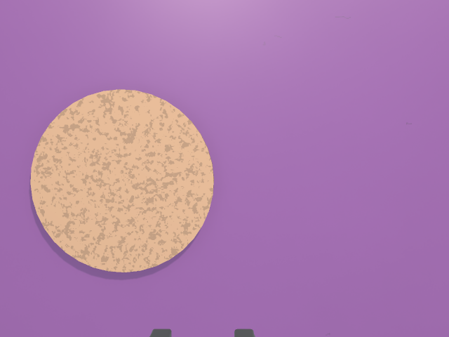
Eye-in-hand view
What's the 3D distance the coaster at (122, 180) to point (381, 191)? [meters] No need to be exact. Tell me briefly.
Around 0.12m, point to point.
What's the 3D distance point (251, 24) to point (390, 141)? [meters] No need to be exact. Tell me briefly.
Around 0.09m, point to point.
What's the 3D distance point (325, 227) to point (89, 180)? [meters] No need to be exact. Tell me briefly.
Around 0.11m, point to point.
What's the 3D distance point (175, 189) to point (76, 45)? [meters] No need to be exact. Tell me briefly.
Around 0.08m, point to point.
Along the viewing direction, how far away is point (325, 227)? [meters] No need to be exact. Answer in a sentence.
Point (325, 227) sits about 0.22m away.
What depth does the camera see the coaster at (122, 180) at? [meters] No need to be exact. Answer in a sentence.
Its depth is about 0.22m.
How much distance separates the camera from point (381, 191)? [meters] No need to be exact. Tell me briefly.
Roughly 0.22m from the viewpoint.
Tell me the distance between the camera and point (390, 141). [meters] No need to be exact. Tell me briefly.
About 0.22m.
